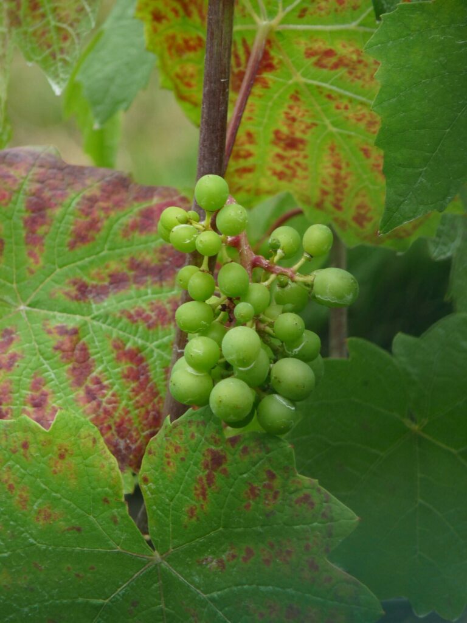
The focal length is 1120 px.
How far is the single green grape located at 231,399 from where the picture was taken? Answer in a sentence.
The estimated depth of the single green grape located at 231,399 from the camera is 35.0 centimetres.

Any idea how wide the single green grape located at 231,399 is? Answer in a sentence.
The width of the single green grape located at 231,399 is 1.4 centimetres.

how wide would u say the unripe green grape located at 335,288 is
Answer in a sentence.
The unripe green grape located at 335,288 has a width of 1.2 centimetres.

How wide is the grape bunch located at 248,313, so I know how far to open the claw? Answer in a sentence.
For the grape bunch located at 248,313, the width is 5.9 centimetres.

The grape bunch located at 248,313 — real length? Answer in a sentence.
At full length, the grape bunch located at 248,313 measures close to 8.3 centimetres.

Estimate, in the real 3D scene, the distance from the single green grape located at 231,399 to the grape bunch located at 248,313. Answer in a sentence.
The distance from the single green grape located at 231,399 to the grape bunch located at 248,313 is 2.8 centimetres.

